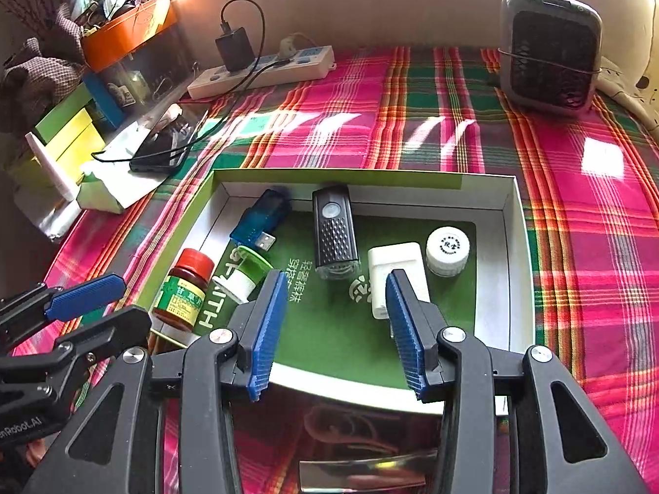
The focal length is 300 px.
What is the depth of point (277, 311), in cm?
10.0
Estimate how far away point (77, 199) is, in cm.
29.4
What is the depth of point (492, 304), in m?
0.16
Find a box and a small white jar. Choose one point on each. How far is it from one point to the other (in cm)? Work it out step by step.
Box: at (513, 226), depth ≈ 17.1 cm
Small white jar: at (447, 249), depth ≈ 17.1 cm
Difference in the image plane ≈ 5.0 cm
Depth difference = 17.1 - 17.1 = 0.0 cm
Total distance = √(difference in the image plane² + depth difference²) = √(5.0² + 0.0²) = 5.0 cm
